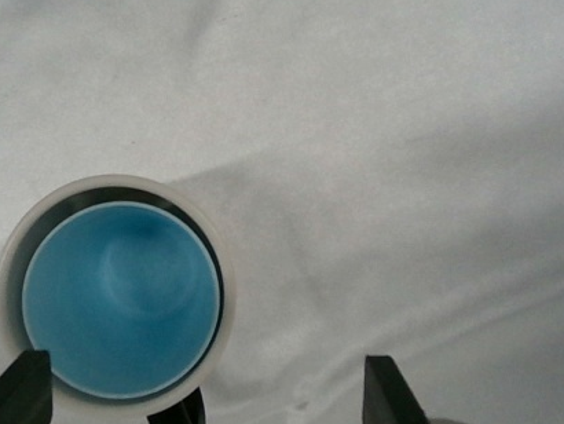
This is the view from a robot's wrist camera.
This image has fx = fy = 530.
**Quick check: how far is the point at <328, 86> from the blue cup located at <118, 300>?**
The direct distance between the point at <328, 86> and the blue cup located at <118, 300> works out to 15.9 cm.

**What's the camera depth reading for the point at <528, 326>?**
The estimated depth of the point at <528, 326> from the camera is 30.9 cm.

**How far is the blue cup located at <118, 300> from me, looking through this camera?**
The camera is separated from the blue cup located at <118, 300> by 23.6 cm.

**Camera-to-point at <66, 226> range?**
From the viewpoint of this photo, the point at <66, 226> is 20.1 cm away.

